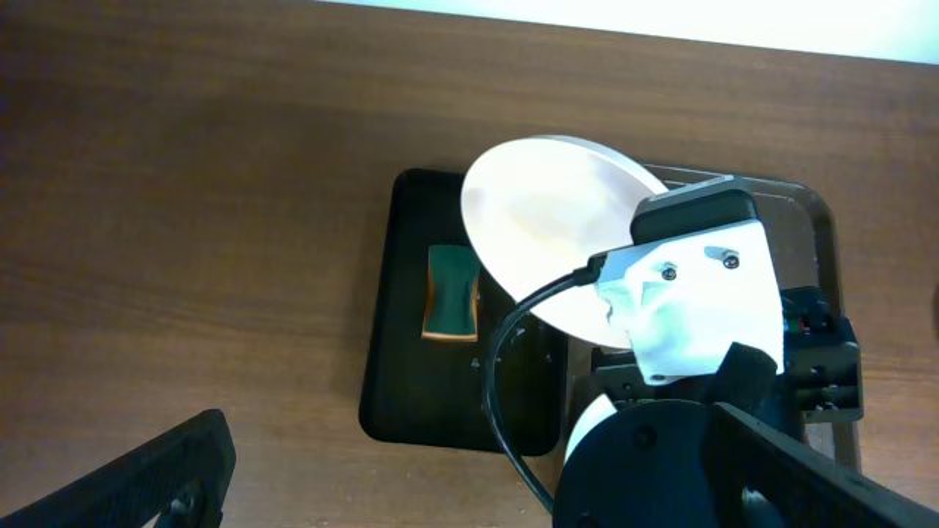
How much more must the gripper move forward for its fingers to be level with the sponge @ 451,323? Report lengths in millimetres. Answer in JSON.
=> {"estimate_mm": 331}
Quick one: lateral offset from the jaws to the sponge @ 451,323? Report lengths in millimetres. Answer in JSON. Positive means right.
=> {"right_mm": -21}
